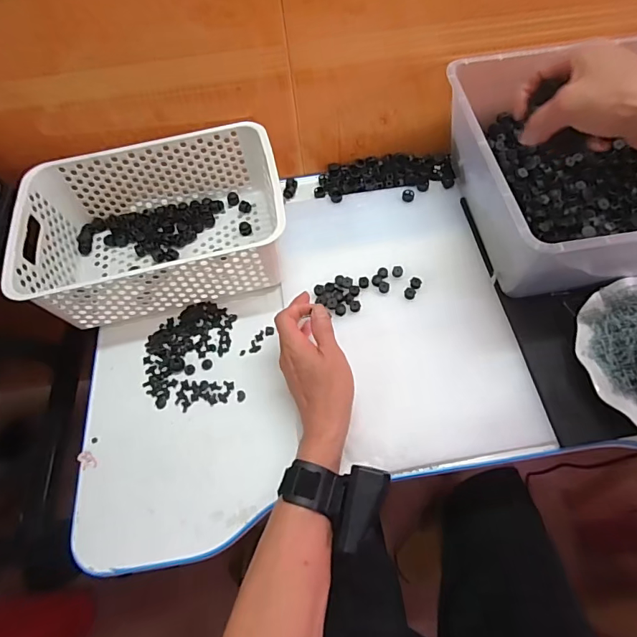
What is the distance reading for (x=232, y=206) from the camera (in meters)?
0.646

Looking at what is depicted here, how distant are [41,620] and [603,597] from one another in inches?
43.83

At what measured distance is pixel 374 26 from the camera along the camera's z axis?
0.492 meters

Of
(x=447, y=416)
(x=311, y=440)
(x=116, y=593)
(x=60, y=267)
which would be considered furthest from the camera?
(x=116, y=593)

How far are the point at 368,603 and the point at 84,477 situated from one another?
333mm

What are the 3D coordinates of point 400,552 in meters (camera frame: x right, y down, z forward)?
(0.176, 0.496, 0.997)

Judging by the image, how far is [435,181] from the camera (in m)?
0.637

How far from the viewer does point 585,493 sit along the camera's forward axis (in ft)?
3.338

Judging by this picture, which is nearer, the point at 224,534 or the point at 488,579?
the point at 224,534

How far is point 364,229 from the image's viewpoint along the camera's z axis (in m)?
0.619

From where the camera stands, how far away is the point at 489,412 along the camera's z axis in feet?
1.635

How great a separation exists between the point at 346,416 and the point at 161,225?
38.7 cm

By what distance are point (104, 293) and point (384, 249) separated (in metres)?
0.351

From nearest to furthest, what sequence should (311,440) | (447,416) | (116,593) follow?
(311,440), (447,416), (116,593)

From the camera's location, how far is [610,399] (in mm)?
459

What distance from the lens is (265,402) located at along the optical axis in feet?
1.723

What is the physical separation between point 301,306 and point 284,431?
14.0cm

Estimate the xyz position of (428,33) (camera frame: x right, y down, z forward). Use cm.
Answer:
(13.1, -34.0, 50.5)

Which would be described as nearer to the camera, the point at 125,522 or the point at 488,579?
the point at 125,522

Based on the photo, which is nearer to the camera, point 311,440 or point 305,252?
point 311,440

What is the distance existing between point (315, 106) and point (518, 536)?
59.7cm

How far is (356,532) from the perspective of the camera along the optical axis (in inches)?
15.43

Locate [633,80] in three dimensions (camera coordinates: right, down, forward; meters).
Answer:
(0.218, -0.165, 0.293)
